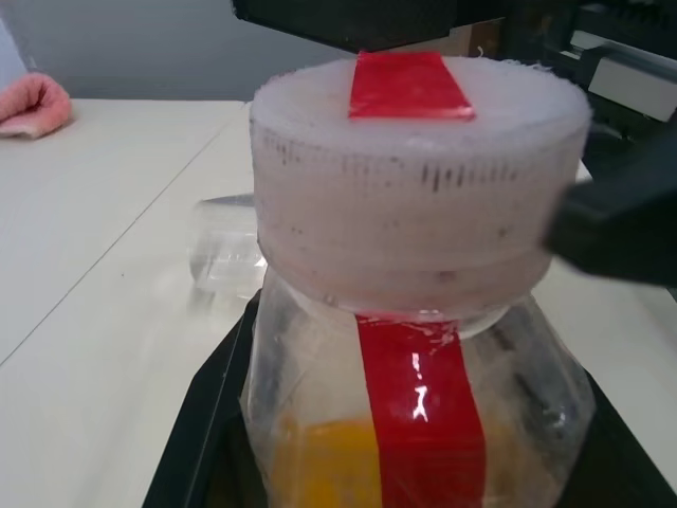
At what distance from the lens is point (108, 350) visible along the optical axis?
236mm

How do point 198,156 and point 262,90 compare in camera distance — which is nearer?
point 262,90

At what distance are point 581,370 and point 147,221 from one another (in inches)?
13.32

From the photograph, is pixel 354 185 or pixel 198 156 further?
pixel 198 156

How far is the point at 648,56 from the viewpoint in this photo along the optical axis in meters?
0.08

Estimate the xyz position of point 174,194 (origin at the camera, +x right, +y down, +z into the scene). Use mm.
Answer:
(-148, -56, 377)

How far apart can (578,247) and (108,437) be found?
0.705ft

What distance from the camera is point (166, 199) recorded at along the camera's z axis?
0.37 m

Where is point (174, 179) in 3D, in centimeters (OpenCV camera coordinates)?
(-15.8, -7.3, 40.0)

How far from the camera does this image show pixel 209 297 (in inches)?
10.49

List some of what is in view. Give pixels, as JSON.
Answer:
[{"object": "wine glass", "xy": [224, 250]}, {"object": "orange drink", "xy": [323, 455]}]

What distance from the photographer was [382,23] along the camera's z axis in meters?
0.07

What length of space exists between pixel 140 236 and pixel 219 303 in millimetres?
110

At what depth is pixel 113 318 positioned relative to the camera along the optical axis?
0.26 meters

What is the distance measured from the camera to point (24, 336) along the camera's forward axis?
246mm

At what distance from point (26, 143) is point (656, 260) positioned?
23.65 inches

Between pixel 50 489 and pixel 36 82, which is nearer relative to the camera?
pixel 50 489

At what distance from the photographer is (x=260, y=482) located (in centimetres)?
6.4
